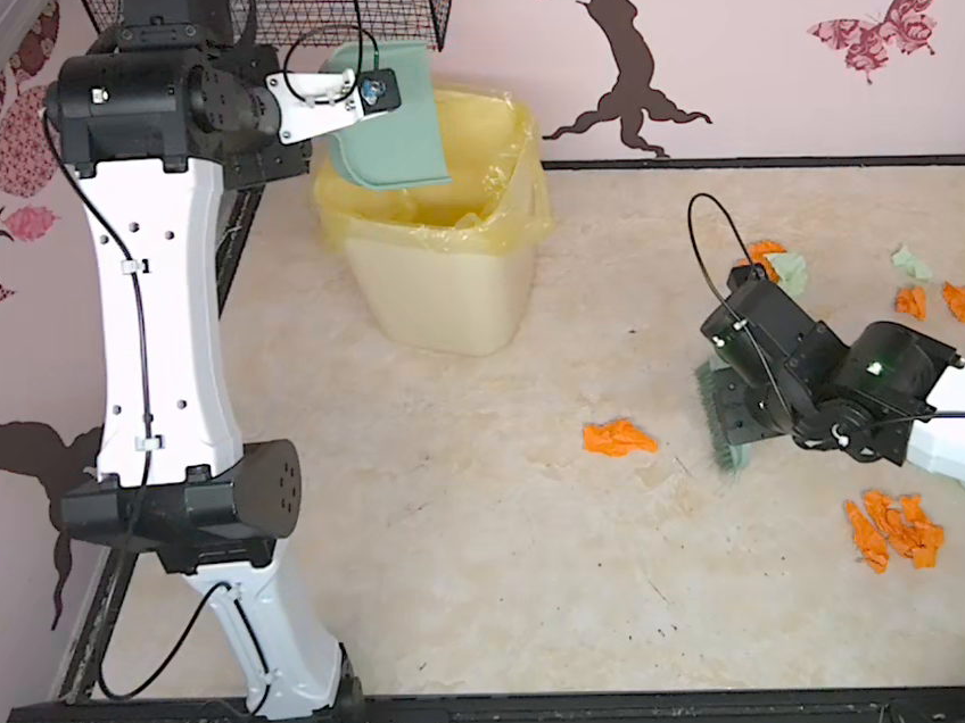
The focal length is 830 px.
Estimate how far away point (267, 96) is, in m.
0.619
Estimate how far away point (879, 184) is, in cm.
122.7
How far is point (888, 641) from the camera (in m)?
0.823
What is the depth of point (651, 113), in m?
1.216
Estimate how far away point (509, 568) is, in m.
0.869
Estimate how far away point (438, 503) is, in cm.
91.2
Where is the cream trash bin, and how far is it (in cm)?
(429, 294), 94.5 cm
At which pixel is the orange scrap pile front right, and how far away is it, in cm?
(881, 526), 87.7 cm
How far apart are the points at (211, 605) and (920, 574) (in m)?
0.679
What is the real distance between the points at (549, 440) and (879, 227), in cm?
55.5
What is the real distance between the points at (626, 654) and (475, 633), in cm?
15.2
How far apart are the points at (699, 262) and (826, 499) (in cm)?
46.5
